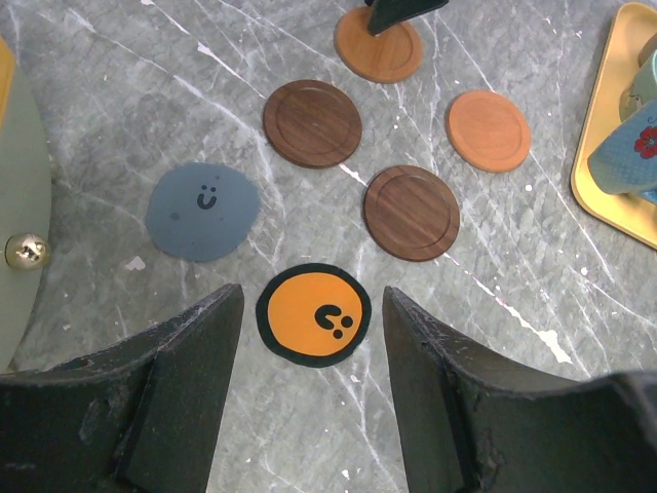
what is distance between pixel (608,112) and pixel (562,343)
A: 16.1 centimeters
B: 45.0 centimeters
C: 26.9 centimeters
C
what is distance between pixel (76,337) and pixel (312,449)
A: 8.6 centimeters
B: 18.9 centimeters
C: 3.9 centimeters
B
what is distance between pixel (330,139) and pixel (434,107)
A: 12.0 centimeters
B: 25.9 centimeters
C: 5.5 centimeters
A
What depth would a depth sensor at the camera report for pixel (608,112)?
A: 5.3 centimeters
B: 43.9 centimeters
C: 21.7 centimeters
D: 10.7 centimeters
B
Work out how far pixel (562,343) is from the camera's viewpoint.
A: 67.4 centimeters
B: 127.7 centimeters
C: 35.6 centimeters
C
